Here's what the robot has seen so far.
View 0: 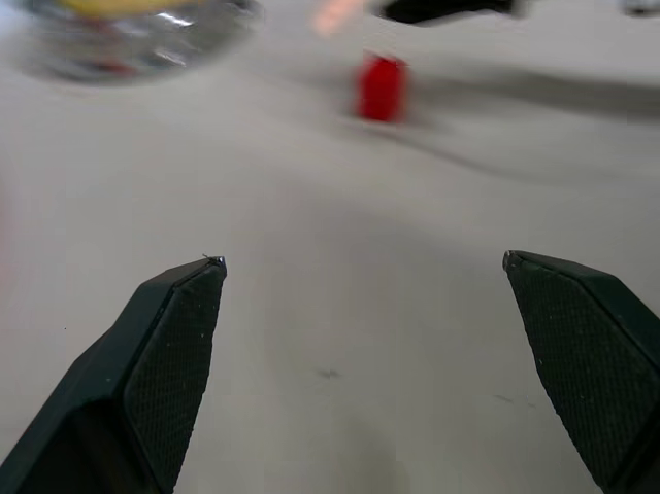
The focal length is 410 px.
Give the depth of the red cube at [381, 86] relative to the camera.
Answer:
Its depth is about 27.8 centimetres.
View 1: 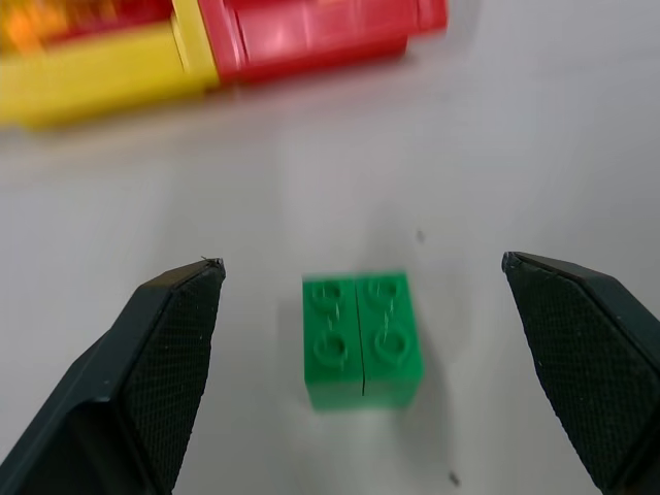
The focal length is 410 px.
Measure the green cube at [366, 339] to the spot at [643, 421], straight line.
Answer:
It's about 7.2 centimetres.
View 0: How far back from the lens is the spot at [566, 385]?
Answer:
It's 7.7 centimetres away.
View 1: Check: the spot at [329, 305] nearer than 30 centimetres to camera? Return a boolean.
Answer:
true
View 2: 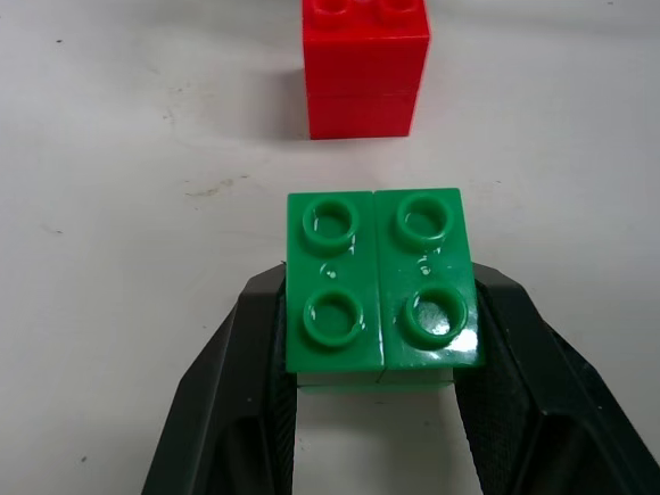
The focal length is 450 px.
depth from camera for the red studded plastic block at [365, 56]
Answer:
The camera is 10.8 centimetres from the red studded plastic block at [365, 56].
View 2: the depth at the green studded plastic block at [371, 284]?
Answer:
I'd estimate 7.7 centimetres.
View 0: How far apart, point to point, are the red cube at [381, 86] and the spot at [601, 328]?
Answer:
approx 24.5 centimetres
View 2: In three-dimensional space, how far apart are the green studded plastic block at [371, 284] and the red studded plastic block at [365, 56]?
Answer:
I'd say 6.0 centimetres.
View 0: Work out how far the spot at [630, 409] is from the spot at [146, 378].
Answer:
Roughly 7.4 centimetres in a straight line.
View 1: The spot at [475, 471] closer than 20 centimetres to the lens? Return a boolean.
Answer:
true
